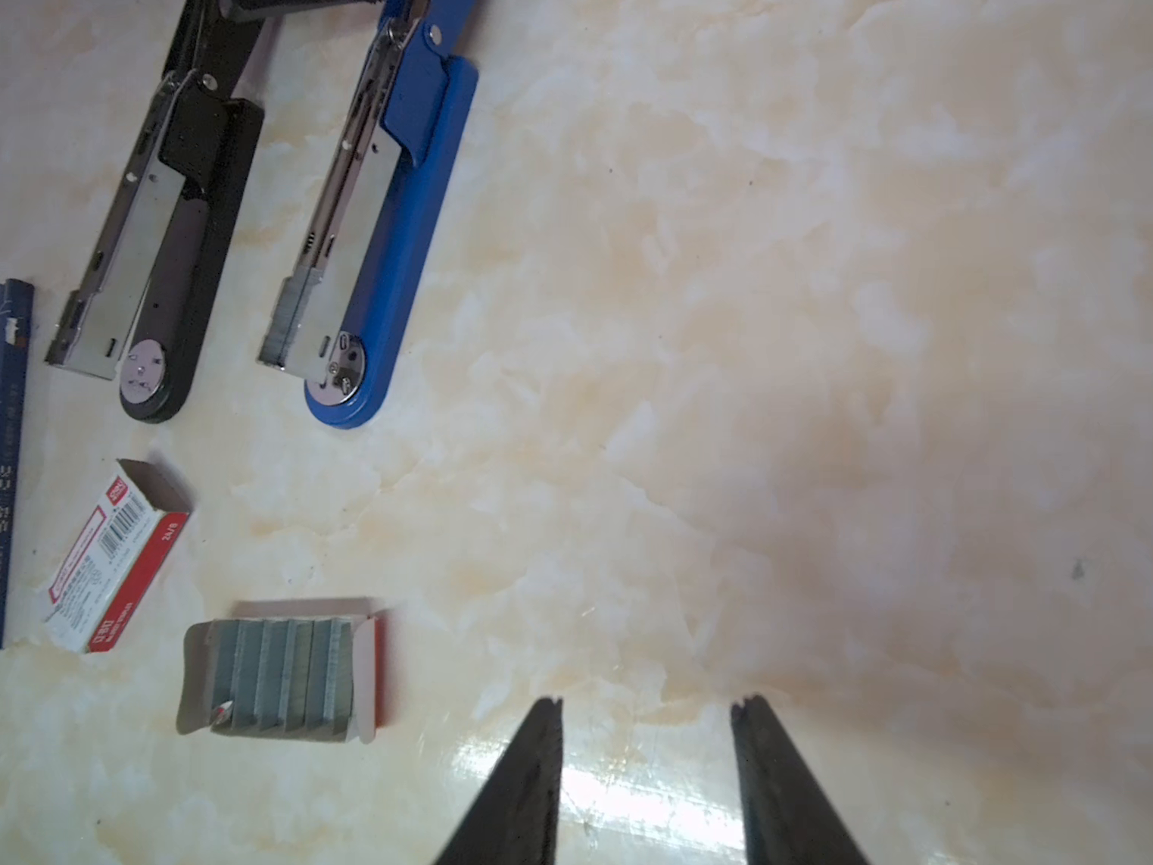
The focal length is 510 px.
Assuming the white-and-red box near (137,518) stays put, should the blue stapler near (344,304) be carried down or up in the picture to reach it? Answer in JSON.
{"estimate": "down"}

In the photo, does the blue stapler near (344,304) lie right or left of the white-and-red box near (137,518)? Answer in JSON.
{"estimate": "right"}

if the fingers only open to 2 cm, is the white-and-red box near (137,518) too wide for them? Answer in JSON.
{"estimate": true}

